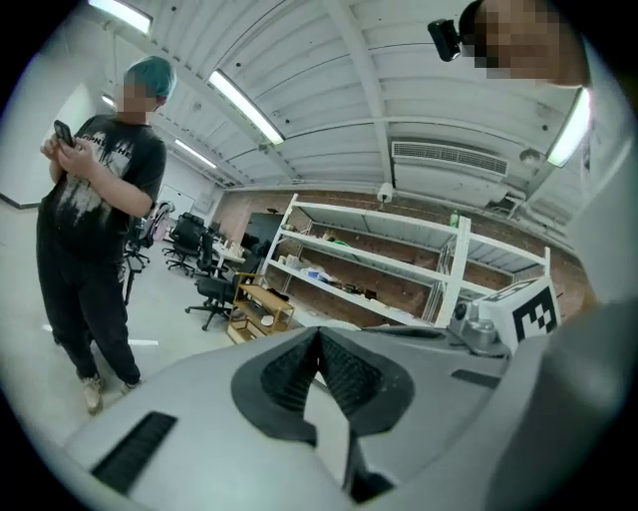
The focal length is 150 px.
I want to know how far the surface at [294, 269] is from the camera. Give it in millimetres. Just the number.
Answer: 1747
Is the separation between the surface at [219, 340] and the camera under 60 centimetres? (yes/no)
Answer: No
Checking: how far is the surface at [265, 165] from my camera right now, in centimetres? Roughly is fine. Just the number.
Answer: 313
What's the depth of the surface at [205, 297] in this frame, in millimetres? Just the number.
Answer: 2068
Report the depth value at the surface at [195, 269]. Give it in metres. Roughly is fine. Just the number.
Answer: 2.83
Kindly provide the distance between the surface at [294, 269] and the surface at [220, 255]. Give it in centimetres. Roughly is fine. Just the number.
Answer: 171
